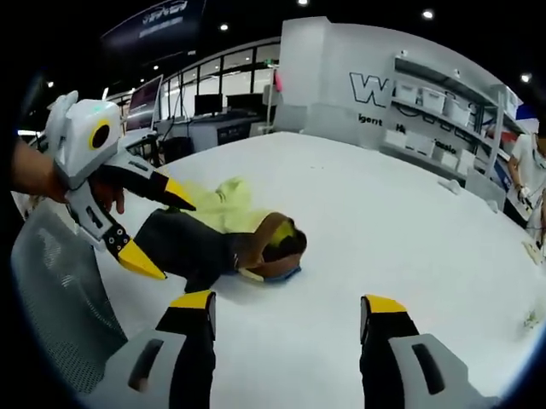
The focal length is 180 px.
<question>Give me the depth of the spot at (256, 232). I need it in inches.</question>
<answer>roughly 7.5 inches</answer>
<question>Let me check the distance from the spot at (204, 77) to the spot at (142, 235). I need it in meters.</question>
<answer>roughly 5.366 meters</answer>
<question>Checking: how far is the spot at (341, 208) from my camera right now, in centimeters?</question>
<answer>roughly 36.3 centimeters</answer>
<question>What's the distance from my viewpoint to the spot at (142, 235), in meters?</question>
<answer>roughly 0.235 meters</answer>
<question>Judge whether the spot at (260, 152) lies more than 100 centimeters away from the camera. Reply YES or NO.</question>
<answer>NO</answer>
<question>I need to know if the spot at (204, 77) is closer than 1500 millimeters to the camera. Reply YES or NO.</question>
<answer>NO</answer>
